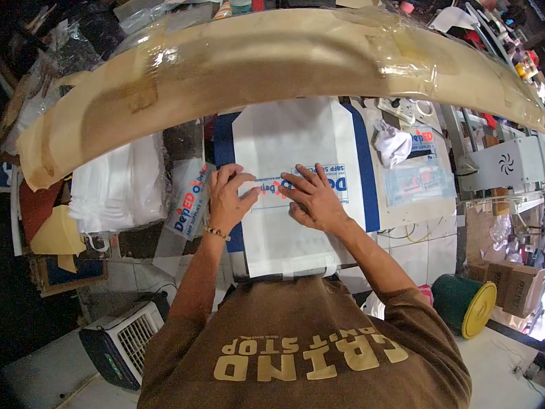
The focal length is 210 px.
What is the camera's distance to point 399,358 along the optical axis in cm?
17.9

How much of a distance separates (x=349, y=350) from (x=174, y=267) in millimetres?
563

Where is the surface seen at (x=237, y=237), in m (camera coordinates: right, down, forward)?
(-0.082, 0.077, 0.497)

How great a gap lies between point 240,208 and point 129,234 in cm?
47.3

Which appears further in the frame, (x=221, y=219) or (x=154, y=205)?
(x=154, y=205)

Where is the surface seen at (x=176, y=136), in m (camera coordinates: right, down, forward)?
(-0.318, -0.225, 0.627)

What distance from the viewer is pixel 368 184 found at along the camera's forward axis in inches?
18.99

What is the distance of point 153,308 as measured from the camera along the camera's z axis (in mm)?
1022

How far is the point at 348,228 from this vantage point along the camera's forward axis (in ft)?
1.39

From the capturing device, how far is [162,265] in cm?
60.2

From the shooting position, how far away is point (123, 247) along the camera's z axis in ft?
2.00

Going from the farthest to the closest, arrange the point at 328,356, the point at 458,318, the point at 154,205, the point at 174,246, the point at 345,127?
1. the point at 458,318
2. the point at 174,246
3. the point at 154,205
4. the point at 345,127
5. the point at 328,356

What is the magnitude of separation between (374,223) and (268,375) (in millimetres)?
425

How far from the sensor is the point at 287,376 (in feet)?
0.59

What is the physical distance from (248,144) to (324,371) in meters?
0.46

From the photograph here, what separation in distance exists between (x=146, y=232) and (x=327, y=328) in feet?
1.99

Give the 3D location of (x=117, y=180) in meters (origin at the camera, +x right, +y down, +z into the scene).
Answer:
(-0.407, -0.065, 0.446)

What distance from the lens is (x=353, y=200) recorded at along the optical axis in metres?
0.48

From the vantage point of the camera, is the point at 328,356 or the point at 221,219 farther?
the point at 221,219

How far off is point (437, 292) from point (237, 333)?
1748 millimetres

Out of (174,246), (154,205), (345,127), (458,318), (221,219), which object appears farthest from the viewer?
(458,318)

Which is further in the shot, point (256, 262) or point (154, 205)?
point (154, 205)

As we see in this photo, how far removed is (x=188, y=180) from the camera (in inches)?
24.12
